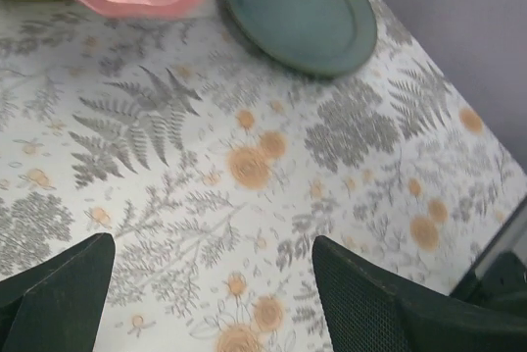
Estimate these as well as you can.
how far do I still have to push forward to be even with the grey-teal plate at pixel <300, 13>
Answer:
402 mm
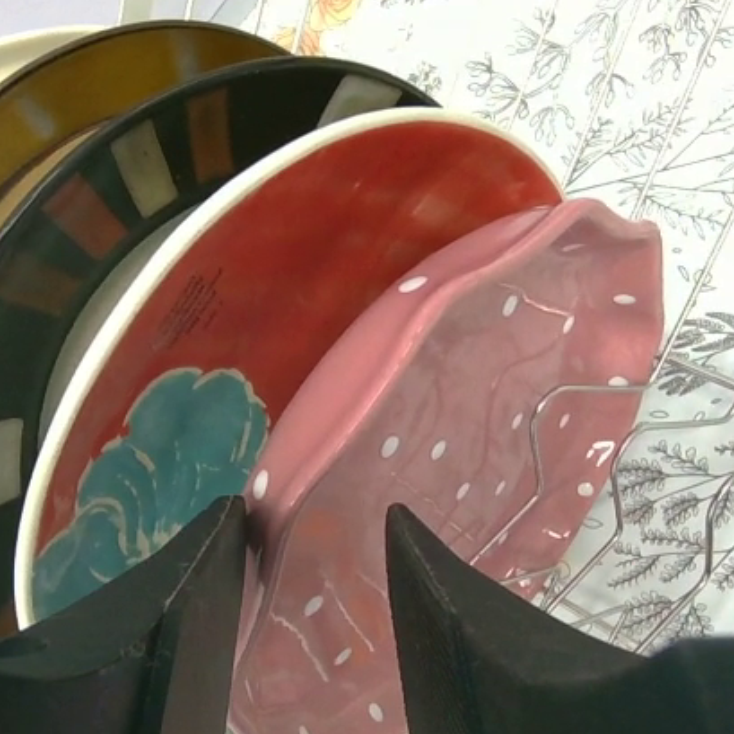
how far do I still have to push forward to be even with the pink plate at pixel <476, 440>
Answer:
50 mm
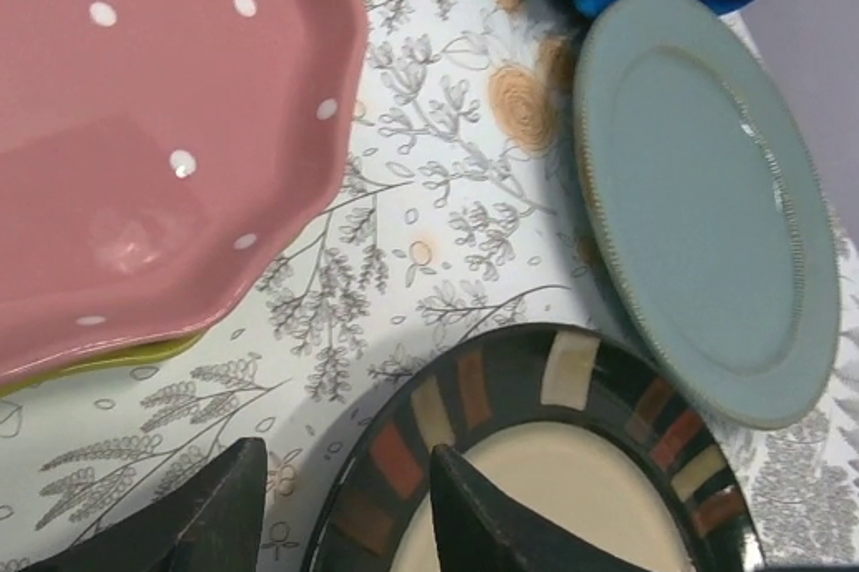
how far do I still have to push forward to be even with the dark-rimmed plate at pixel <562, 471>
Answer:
42 mm
